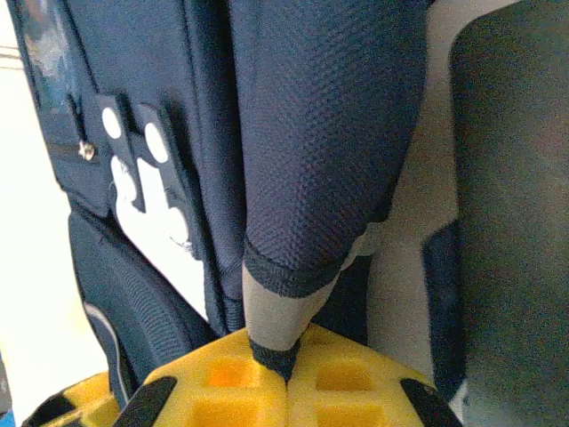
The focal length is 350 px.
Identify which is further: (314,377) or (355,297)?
(355,297)

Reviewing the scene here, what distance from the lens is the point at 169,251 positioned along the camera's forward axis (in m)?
0.145

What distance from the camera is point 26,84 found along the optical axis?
0.622 m

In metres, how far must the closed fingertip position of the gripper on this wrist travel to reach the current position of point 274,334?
0.028

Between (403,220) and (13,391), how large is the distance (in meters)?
0.783

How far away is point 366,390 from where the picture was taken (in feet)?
0.212

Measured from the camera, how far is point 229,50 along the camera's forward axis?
9.0cm

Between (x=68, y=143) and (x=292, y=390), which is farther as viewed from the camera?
(x=68, y=143)

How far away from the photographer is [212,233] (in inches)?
4.41

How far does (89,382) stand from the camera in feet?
1.144

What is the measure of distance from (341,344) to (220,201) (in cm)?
5.2

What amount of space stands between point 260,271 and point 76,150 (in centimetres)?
21.9

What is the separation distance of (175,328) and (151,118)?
3.37 inches

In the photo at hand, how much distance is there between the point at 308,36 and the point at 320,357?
6.0 centimetres

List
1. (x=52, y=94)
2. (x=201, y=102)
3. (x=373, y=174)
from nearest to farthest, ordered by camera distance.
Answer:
(x=373, y=174) < (x=201, y=102) < (x=52, y=94)

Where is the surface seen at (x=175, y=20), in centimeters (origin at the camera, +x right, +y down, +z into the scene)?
(-3.0, -5.4, 9.7)

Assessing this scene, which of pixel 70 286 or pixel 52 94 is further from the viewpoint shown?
pixel 70 286

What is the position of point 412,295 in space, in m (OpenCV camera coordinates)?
(0.044, 0.028, 0.117)

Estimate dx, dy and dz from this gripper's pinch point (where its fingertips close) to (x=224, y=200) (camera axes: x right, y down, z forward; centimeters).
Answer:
(-1.9, -3.8, 0.9)

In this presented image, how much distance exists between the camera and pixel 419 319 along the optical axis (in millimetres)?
116

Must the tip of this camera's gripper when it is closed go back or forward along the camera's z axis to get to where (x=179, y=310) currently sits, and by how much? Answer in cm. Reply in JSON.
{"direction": "forward", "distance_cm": 5.6}

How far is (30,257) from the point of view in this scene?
2.059ft

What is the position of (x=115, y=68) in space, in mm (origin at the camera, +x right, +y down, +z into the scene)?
(-72, -62, 149)

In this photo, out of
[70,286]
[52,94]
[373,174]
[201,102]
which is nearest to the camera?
[373,174]

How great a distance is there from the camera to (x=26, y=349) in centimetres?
62.3

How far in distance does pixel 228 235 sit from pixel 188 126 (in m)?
0.036

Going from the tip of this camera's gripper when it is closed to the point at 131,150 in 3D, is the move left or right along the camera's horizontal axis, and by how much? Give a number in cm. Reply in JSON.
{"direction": "left", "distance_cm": 6.6}
